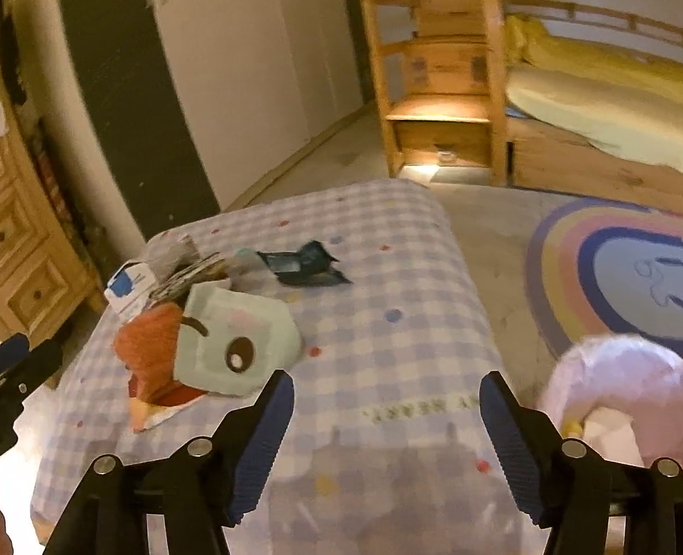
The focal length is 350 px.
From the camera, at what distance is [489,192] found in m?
1.219

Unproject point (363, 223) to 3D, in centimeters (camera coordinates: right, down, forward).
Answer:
(2.6, -6.4, 41.1)

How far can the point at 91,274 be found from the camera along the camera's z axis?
1.118 m

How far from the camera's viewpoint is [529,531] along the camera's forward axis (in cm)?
14.1

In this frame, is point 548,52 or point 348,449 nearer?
point 348,449

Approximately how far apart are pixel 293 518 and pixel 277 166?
1.732 meters

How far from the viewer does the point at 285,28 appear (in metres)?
1.505

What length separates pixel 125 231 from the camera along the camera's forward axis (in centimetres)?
115.9

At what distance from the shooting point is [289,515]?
0.590ft

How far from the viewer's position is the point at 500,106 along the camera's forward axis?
1.040 meters

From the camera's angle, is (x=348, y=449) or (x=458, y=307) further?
(x=458, y=307)

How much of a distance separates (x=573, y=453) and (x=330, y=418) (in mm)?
186

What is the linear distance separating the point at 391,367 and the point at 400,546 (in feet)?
0.424

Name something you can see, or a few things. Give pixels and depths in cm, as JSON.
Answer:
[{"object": "orange scrap", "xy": [151, 353], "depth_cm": 25.0}, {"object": "cartoon eye", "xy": [236, 347], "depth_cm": 25.2}, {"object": "dark crumpled wrapper", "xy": [305, 265], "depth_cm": 31.6}, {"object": "checked-cloth table", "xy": [393, 302], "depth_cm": 30.1}]

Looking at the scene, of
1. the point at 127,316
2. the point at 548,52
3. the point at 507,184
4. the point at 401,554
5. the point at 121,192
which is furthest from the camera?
the point at 548,52

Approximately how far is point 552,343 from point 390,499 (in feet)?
2.218

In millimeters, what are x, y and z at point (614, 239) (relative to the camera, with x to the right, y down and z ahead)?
(866, -135, 872)

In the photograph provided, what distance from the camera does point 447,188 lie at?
1.299 m
